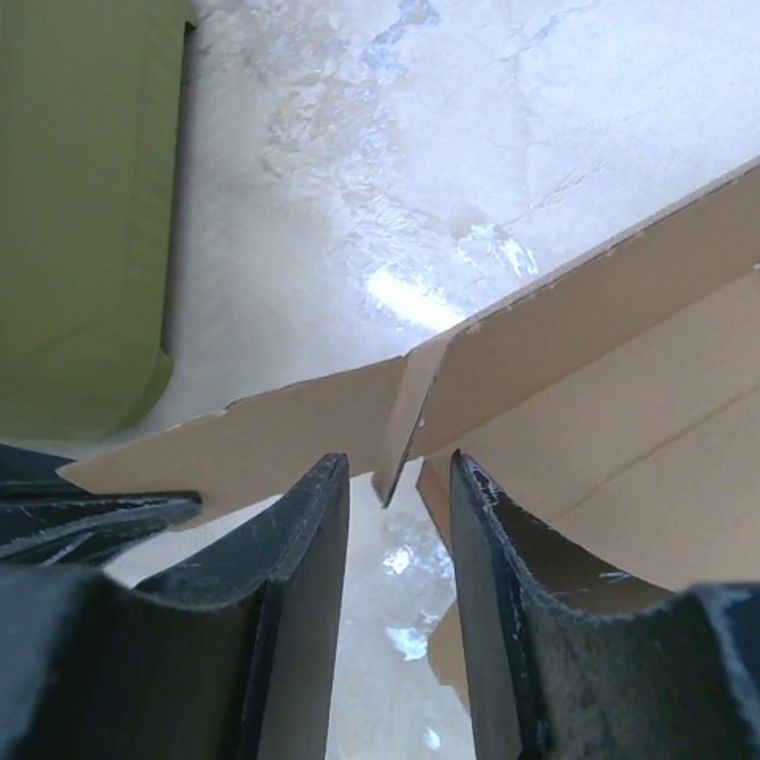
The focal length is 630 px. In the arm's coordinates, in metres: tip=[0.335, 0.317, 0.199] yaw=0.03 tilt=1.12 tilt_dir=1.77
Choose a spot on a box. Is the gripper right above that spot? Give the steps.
Box: pixel (672, 396)
Going straight down, the gripper lands at: (515, 497)
Error right in the picture: about 0.076 m
Error up in the picture: about 0.043 m
Picture right, in the arm's axes = (cos(yaw), sin(yaw)) = (cos(0.03), sin(0.03)) = (1.000, 0.030)
Picture up, in the arm's axes = (-sin(yaw), cos(yaw)) = (-0.030, 1.000)
Move = error right * picture right + error up * picture up = 0.076 * (1.000, 0.030) + 0.043 * (-0.030, 1.000) = (0.075, 0.045) m
Target = tip + move = (0.335, 0.317) + (0.075, 0.045) = (0.410, 0.362) m
Length of the move = sqrt(0.075^2 + 0.045^2) = 0.087 m
Lined up (within 0.02 m)? 0.087 >= 0.02, so no
